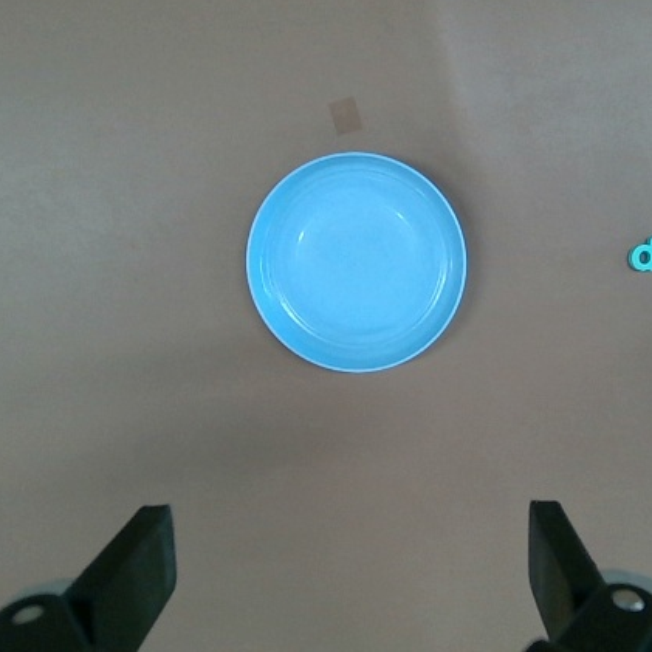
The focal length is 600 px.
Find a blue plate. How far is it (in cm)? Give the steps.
Pixel: (358, 248)
Edges: (247, 261), (465, 261)
Apparent size = 465 - 247 = 218 px
True size ≈ 19.5 cm
Distance from the camera = focal length × true size / apparent size = 600 × 19.5 / 218 = 53.7 cm
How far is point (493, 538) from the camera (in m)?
0.59
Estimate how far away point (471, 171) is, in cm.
54.5
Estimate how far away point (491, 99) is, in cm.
53.6
